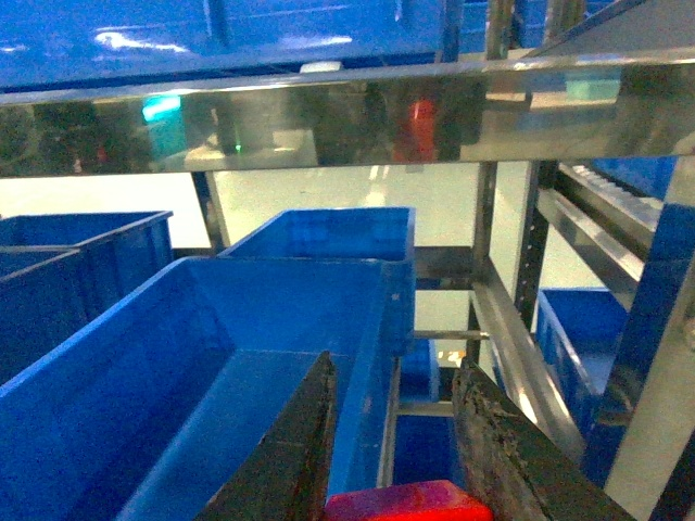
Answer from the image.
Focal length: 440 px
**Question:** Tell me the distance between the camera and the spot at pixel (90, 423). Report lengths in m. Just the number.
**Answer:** 0.474

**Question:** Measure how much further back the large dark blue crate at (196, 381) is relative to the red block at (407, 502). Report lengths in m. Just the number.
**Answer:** 0.567

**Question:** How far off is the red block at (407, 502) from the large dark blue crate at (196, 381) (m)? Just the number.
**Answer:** 0.629

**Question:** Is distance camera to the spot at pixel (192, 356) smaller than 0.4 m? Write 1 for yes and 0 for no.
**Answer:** 0

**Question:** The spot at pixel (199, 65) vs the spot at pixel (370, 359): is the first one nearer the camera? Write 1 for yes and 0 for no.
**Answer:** 1

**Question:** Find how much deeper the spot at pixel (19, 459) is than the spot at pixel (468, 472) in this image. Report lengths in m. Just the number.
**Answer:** 0.304

